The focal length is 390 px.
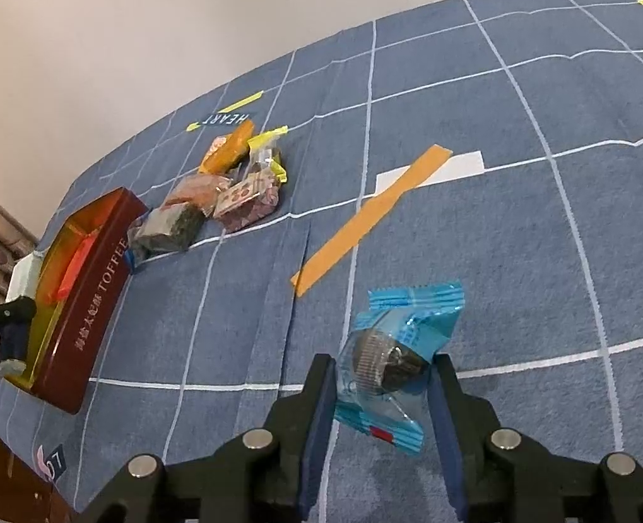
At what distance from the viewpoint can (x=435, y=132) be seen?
0.868 feet

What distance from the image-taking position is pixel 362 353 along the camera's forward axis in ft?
0.368

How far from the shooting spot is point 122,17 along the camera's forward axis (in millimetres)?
492

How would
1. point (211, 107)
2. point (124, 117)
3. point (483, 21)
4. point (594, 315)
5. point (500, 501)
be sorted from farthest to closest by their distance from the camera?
point (124, 117) > point (211, 107) > point (483, 21) > point (594, 315) > point (500, 501)

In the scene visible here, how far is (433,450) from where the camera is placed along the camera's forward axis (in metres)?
0.146

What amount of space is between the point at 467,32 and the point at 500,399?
0.371 metres

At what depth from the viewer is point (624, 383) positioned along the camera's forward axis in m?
0.118

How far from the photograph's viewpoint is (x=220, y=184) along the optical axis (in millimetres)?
331

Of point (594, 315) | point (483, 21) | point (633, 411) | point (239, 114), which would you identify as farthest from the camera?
point (239, 114)

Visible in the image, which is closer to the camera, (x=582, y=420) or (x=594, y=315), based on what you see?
(x=582, y=420)

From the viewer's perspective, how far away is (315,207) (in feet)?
0.906

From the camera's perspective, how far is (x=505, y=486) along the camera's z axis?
62mm

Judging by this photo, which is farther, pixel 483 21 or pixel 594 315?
pixel 483 21

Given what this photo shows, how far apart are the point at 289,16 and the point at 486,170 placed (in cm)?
42.5

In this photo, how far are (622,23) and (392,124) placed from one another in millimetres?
272

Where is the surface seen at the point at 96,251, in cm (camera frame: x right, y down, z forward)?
(-22.2, -0.9, 33.6)

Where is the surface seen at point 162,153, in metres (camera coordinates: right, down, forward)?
(-0.241, -0.157, 0.531)

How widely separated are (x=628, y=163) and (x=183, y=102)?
2.188ft

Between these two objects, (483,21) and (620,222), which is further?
(483,21)

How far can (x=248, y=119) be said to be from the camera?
0.442 meters

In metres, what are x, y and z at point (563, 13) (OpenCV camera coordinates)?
(0.247, -0.271, 0.292)

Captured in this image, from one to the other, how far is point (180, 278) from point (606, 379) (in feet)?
0.996
